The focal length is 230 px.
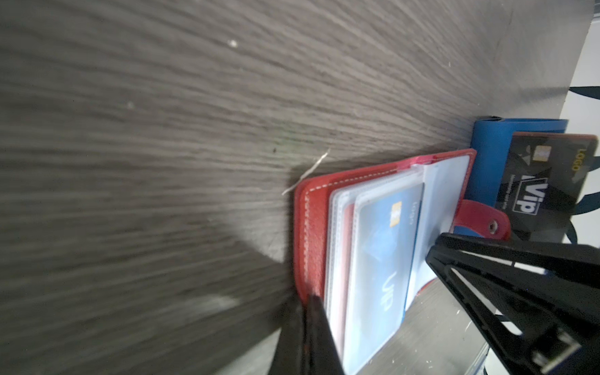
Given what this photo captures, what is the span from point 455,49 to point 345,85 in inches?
3.65

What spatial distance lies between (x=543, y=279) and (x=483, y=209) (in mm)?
58

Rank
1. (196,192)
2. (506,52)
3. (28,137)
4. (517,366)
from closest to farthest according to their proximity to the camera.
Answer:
(28,137), (196,192), (517,366), (506,52)

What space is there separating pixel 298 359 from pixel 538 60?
0.388 metres

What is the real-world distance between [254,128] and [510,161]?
0.700 feet

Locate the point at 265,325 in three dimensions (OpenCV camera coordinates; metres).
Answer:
(-0.013, 0.050, 0.090)

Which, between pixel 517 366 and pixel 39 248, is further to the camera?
pixel 517 366

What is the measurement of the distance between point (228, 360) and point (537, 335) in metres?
0.148

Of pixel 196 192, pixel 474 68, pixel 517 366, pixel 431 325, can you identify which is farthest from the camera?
pixel 431 325

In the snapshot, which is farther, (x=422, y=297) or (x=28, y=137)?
(x=422, y=297)

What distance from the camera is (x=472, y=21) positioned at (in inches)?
5.23

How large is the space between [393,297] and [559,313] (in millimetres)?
72

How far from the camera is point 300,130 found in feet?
0.250

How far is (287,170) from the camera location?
0.078 meters

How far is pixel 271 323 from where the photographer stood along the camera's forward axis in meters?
0.092

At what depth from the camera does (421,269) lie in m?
0.157

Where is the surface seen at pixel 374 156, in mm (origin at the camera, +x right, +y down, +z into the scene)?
(34, -13, 105)

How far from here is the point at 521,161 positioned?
18.0 centimetres

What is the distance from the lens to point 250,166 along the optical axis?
6.9 centimetres

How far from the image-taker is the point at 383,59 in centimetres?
9.2

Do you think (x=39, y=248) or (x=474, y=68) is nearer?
(x=39, y=248)

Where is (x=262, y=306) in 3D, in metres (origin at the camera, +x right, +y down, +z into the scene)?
(-0.014, 0.041, 0.087)

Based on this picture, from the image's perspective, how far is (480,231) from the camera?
16.0 cm
